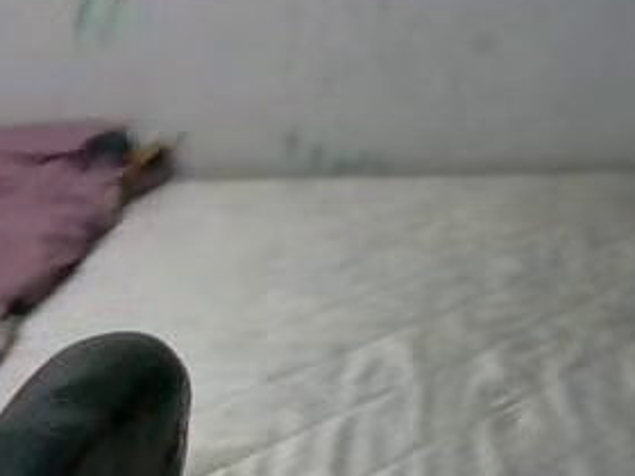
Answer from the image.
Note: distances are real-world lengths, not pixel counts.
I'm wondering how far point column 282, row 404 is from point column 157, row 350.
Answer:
77.1 centimetres
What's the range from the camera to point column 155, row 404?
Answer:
9.3 centimetres
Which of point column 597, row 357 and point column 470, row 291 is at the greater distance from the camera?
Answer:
Point column 470, row 291
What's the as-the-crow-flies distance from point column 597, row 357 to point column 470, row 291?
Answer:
20.2 centimetres
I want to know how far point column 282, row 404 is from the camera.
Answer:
85.6 centimetres
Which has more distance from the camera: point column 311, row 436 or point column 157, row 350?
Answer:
Point column 311, row 436
